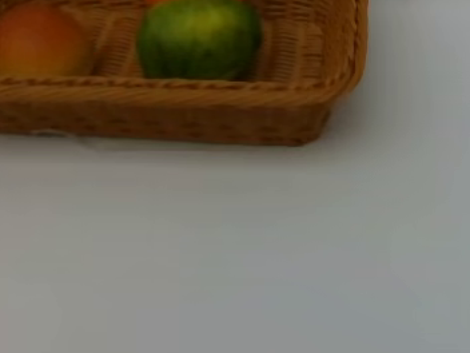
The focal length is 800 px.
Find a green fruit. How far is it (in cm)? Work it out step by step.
Location: (194, 35)
Edges: (138, 36), (261, 36)
Size in the image = 261 - 138 = 123 px
Actual size ~ 8.0 cm
Depth = focal length * actual size / size in the image = 800 * 8.0 / 123 = 52.0 cm
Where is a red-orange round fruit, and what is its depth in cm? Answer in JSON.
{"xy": [36, 40], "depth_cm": 52.5}
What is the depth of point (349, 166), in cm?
52.6
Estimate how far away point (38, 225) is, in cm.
49.5
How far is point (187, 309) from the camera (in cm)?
45.3
